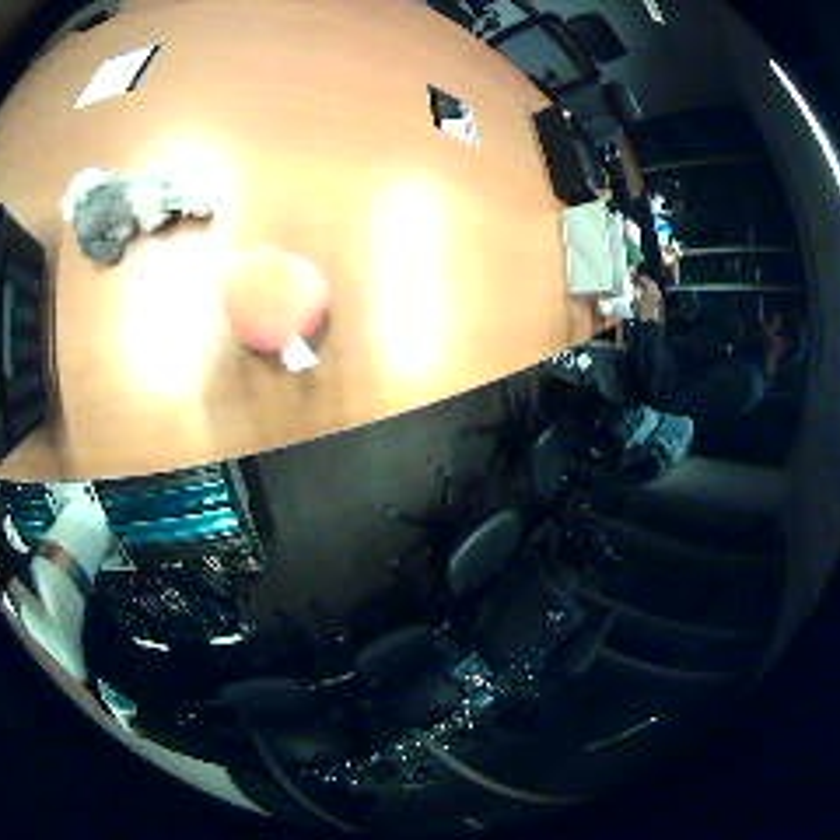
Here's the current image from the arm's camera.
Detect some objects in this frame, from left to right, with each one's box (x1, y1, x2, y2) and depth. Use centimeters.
- pink round object: [224, 248, 329, 354], 26.0 cm
- white paper: [280, 336, 318, 374], 27.3 cm
- white paper: [441, 108, 480, 147], 54.3 cm
- black office chair: [444, 508, 522, 598], 107.9 cm
- black office chair: [528, 424, 584, 508], 134.7 cm

